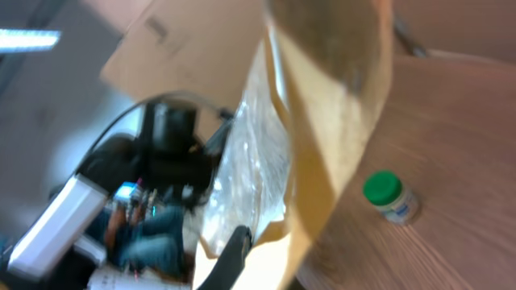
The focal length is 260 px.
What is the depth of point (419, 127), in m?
0.61
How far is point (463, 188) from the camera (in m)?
0.44
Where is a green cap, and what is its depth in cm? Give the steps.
Location: (382, 185)
Edges: (369, 200), (395, 175)
Span in pixels = sqrt((395 - 369)^2 + (200 - 175)^2) = 36 px
Physical span: about 6.3 cm
Distance = focal length * physical span / span in pixels = 260 * 6.3 / 36 = 45.5 cm
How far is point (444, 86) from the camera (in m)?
0.63
